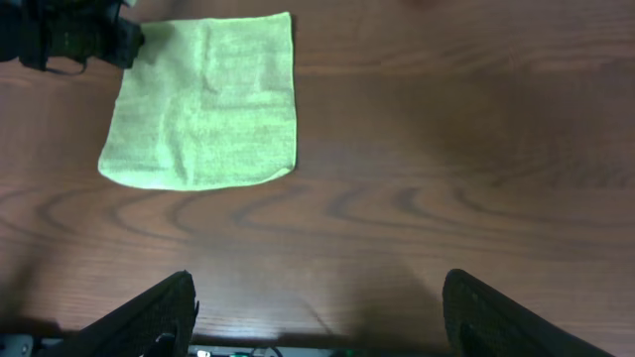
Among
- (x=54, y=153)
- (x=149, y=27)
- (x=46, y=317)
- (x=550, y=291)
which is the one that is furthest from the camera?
(x=149, y=27)

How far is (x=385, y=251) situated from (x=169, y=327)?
0.375m

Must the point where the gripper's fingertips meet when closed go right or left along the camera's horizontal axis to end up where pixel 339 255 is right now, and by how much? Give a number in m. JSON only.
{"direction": "right", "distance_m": 0.034}

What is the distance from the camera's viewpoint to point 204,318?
423mm

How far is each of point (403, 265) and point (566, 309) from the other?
0.650ft

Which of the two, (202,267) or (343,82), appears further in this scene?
(343,82)

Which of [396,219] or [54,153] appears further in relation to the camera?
[54,153]

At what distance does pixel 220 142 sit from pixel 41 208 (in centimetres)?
29.5

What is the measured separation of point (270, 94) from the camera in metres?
0.499

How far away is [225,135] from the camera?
0.490 metres

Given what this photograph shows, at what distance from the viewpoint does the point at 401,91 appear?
0.486 metres

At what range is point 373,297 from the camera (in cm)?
41.2

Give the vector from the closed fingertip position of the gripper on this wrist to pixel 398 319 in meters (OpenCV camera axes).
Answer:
(0.105, 0.144, 0.307)

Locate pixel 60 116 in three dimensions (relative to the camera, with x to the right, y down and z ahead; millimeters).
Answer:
(-423, -101, 529)

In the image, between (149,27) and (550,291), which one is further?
(149,27)

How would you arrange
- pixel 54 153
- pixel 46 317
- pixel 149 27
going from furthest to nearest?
1. pixel 149 27
2. pixel 54 153
3. pixel 46 317

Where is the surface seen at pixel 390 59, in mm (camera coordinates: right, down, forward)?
(119, -185, 502)

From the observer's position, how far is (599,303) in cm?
38.6

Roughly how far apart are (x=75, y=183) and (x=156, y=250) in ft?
0.580

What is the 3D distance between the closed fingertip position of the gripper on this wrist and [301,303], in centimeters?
34.8

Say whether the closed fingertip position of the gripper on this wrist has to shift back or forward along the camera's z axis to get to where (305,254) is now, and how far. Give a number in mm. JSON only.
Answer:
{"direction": "forward", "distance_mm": 340}

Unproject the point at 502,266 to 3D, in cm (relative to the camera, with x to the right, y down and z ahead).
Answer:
(23.9, 11.4, 40.7)

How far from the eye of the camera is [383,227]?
434 millimetres

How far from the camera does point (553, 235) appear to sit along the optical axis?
412mm

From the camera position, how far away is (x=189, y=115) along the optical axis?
0.503 meters

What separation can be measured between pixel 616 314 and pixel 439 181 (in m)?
0.253

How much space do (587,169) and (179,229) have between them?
57.1 cm
